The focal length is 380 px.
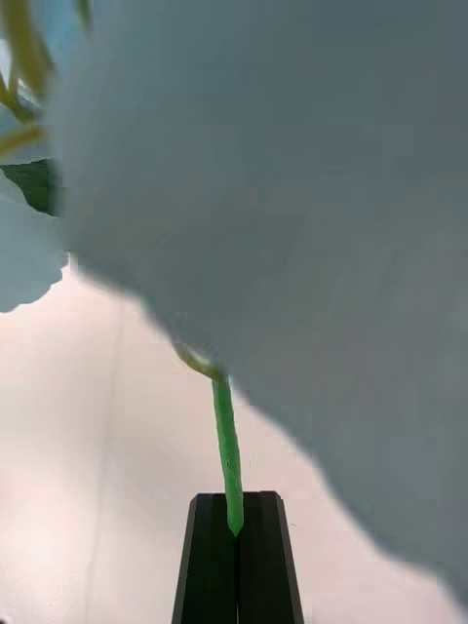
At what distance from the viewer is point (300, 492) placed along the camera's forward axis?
308 mm

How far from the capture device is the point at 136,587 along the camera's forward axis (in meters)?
0.376

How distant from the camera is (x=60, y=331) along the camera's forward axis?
43.2cm

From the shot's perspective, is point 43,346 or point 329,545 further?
point 43,346

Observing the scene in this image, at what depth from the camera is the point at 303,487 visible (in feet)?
1.008

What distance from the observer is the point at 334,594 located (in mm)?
294

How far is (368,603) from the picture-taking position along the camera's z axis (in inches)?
11.15

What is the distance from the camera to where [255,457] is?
12.84 inches

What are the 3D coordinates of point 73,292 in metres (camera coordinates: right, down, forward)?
(-0.173, -0.023, 0.426)

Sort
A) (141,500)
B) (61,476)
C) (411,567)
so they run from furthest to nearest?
(61,476) → (141,500) → (411,567)

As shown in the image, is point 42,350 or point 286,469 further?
point 42,350

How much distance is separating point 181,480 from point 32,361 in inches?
9.19

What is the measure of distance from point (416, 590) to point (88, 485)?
31.6 cm

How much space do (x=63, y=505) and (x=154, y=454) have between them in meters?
0.144

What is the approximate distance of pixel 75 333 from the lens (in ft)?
1.386

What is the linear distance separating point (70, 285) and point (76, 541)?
281mm

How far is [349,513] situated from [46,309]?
37.7 centimetres

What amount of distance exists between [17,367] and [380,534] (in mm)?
425

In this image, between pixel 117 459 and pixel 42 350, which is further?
pixel 42 350

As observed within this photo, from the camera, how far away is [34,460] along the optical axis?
445 mm

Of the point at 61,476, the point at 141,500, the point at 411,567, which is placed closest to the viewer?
the point at 411,567

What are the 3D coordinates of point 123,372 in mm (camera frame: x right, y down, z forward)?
(-108, 61, 392)

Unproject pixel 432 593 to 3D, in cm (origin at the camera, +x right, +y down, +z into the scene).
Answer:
(14.2, 19.6, 26.5)
